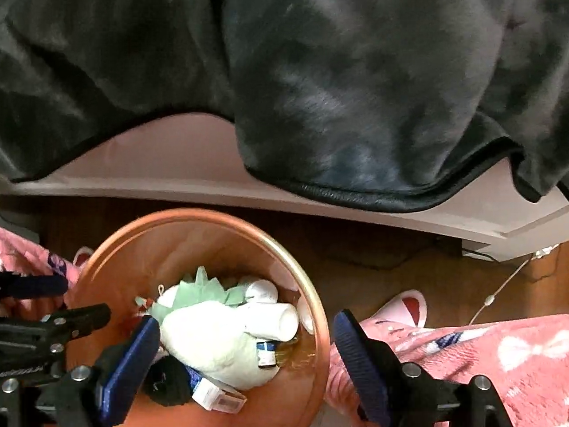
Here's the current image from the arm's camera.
Question: What's the span of the foam roll at (262, 320) along its longest direction?
Answer: I'd say 0.065 meters.

Question: If I'm looking through this camera, how far away is the foam roll at (262, 320)?
Answer: About 0.292 meters.

